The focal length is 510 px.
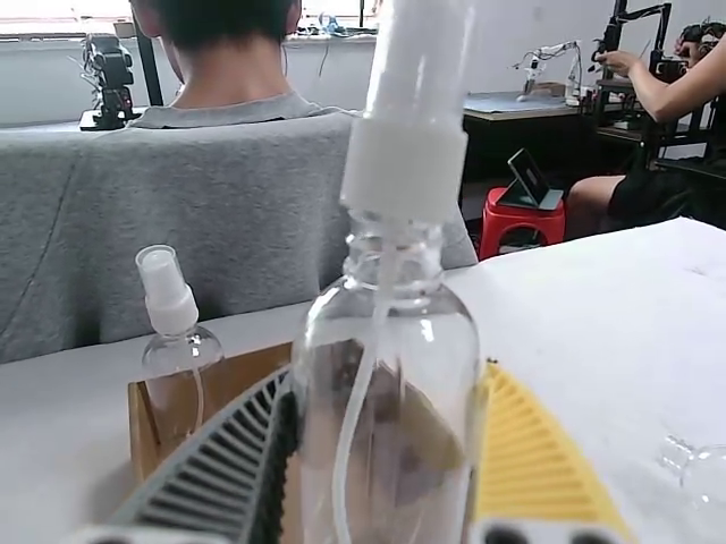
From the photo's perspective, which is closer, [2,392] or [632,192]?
[2,392]

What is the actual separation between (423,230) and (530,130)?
86.56 inches

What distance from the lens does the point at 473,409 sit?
115 mm

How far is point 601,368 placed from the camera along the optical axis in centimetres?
45.2

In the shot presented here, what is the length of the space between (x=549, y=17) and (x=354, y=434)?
3.16 meters

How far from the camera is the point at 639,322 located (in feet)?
1.70

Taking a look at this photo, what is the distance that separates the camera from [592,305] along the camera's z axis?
549mm

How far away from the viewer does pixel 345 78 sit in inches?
103.25

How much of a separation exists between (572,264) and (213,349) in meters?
0.48

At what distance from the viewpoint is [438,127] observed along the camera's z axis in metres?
0.09

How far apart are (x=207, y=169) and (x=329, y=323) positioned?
1.271 feet

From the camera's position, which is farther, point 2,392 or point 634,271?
point 634,271

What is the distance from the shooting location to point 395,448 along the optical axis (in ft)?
0.36

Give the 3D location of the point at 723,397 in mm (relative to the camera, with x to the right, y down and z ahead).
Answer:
(290, 99, 412)

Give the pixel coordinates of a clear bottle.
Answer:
[379,374]

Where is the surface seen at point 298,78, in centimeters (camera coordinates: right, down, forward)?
(-31.7, -96.2, 252.4)

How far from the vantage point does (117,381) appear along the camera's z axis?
16.96 inches

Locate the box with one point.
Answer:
(143, 419)

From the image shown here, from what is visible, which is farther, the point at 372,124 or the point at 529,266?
the point at 529,266
